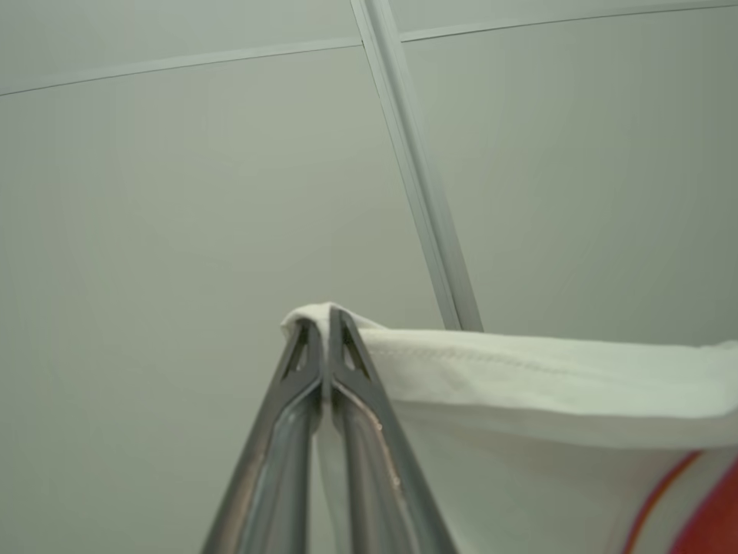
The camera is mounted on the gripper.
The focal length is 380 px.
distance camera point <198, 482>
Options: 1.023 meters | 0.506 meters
0.506 meters
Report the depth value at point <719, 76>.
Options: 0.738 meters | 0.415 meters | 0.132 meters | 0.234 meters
0.738 meters
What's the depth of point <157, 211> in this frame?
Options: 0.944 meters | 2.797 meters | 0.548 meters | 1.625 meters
0.548 meters
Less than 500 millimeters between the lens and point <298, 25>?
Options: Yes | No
No
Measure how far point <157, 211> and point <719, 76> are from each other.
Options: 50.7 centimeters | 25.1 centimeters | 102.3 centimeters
102.3 centimeters
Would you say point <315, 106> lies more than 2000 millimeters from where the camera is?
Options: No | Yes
No
